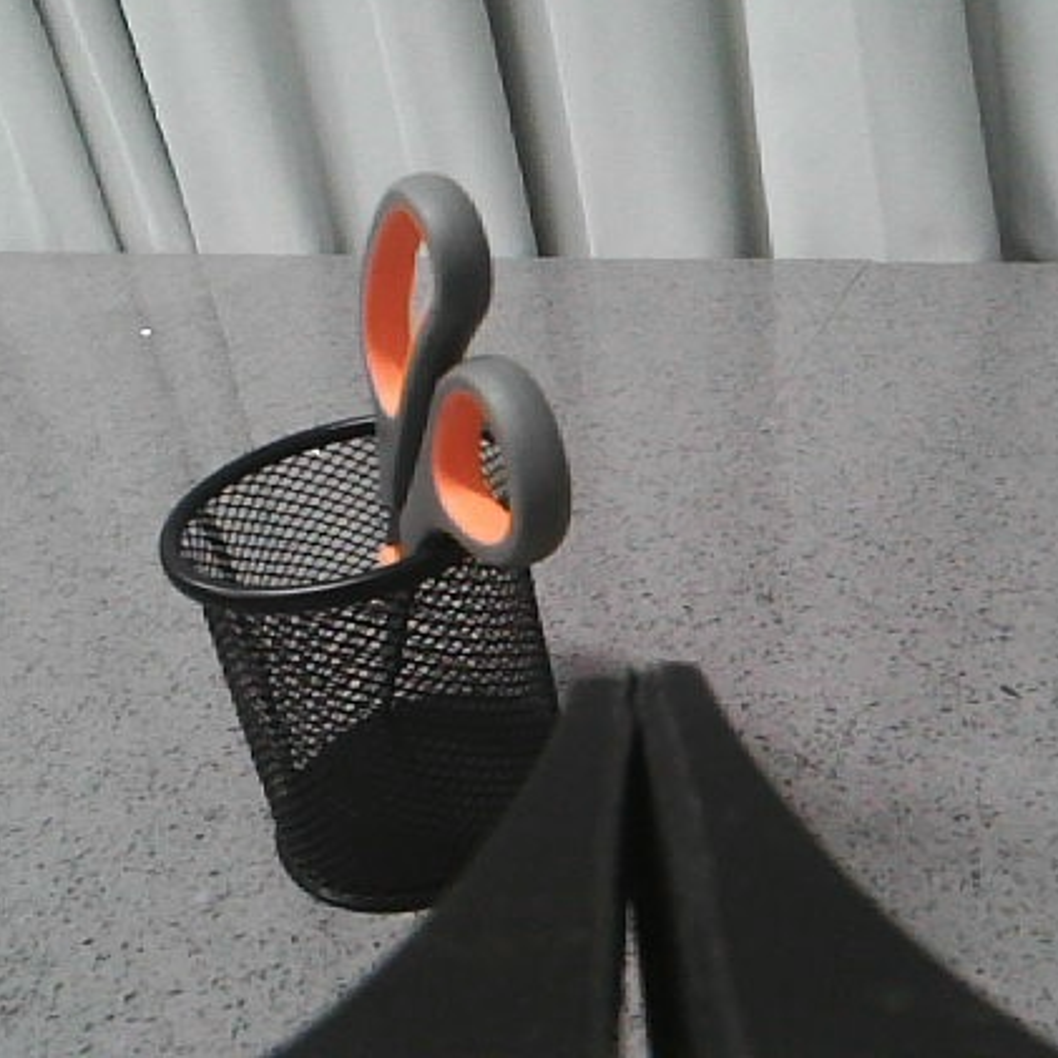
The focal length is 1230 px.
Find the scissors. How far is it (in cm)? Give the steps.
Position in the image: (446, 405)
Opposite edges: (446, 179), (478, 560)
Apparent span = sqrt((478 - 446)**2 + (560 - 179)**2) = 382 px
Real span ~ 7.3 cm
Distance = focal length * real span / apparent span = 1230 * 7.3 / 382 = 23.5 cm
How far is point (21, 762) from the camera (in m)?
0.377
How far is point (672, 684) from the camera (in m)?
0.108
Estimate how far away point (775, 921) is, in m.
0.073
